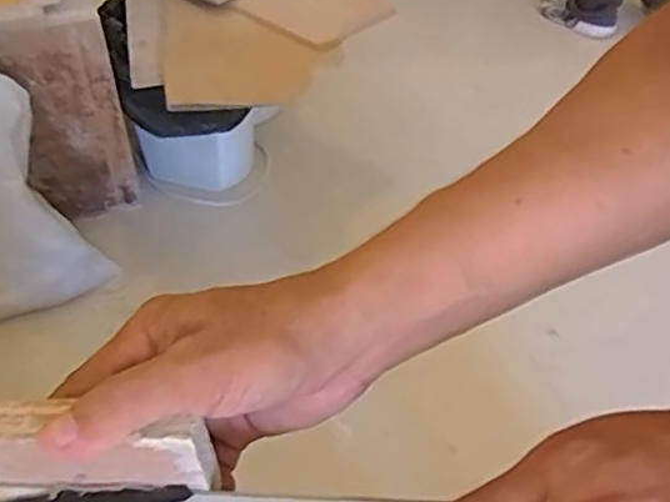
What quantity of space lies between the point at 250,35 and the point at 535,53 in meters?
1.300

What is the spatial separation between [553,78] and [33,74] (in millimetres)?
1613

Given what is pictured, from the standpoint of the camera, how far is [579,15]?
2.142 meters

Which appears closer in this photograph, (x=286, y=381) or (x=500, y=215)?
(x=286, y=381)

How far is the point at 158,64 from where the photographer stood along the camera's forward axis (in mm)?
1398

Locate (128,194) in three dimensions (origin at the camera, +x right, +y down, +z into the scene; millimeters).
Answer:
(-459, -126, 1688)

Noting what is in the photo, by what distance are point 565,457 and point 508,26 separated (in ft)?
7.827

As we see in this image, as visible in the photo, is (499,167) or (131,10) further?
(131,10)

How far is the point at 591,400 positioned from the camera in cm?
61.4

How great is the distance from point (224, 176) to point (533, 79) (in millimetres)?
1144

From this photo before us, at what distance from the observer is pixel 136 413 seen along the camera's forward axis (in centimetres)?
26.0

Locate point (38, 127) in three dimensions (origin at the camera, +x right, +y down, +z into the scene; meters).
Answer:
(-0.582, -0.241, 1.477)

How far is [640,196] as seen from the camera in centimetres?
31.6

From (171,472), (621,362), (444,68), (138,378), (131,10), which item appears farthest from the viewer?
(444,68)

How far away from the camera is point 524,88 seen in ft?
7.921

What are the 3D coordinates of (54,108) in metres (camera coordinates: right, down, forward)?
(-0.549, -0.280, 1.475)

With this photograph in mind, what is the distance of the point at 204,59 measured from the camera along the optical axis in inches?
53.92

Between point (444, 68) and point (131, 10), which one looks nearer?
point (131, 10)

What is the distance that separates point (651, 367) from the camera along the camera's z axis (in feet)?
2.003

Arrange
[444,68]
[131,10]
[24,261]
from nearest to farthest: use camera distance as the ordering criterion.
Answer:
[24,261] → [131,10] → [444,68]

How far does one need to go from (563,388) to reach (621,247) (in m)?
0.317

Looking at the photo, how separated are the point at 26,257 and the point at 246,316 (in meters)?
1.260

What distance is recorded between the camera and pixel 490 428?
619mm
